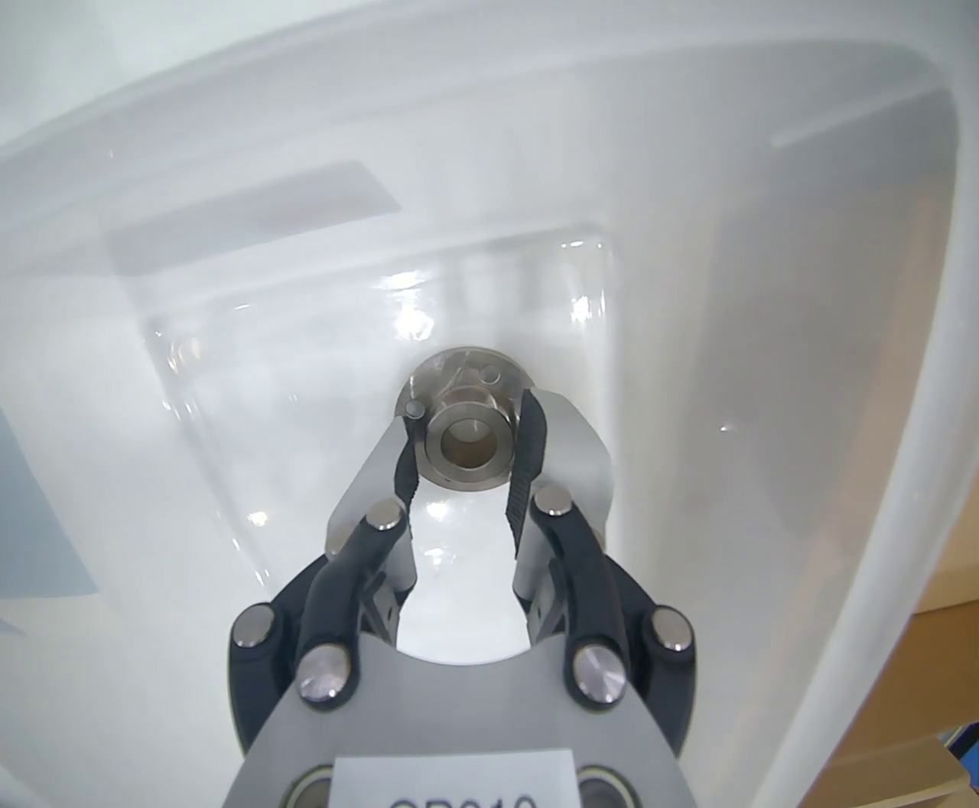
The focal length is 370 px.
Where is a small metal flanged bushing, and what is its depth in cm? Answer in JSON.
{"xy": [463, 394], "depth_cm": 12.1}
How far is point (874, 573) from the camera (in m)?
0.180
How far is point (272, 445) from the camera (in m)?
0.159
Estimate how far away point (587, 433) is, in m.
0.101
